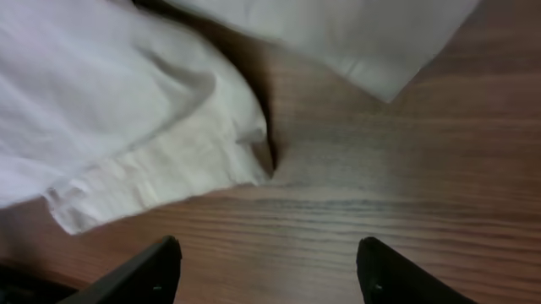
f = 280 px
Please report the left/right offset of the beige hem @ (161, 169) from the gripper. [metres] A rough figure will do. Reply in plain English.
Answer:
0.08 meters to the left to line up with the beige hem @ (161, 169).
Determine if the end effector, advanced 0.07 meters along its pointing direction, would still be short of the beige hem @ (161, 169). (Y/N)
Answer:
Y
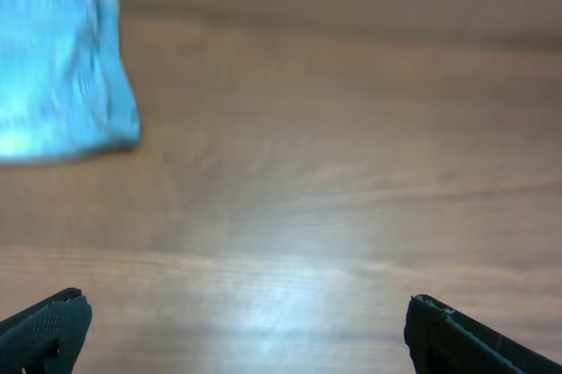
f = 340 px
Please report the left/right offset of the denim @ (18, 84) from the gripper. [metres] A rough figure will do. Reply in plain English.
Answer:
0.27 meters to the left to line up with the denim @ (18, 84).
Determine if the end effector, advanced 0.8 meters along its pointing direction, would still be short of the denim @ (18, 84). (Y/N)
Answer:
N
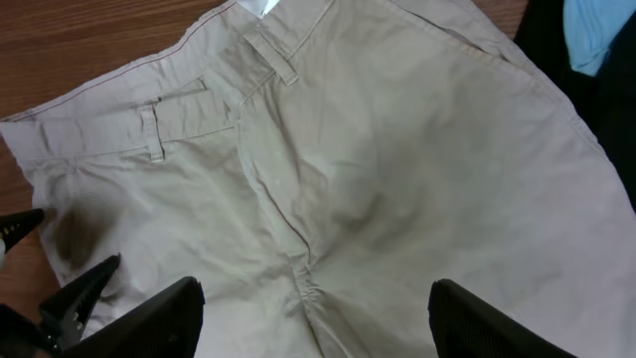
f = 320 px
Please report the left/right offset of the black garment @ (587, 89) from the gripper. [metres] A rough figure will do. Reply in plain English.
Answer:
0.19 meters to the right to line up with the black garment @ (587, 89).
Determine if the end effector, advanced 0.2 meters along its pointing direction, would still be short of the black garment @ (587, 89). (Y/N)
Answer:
N
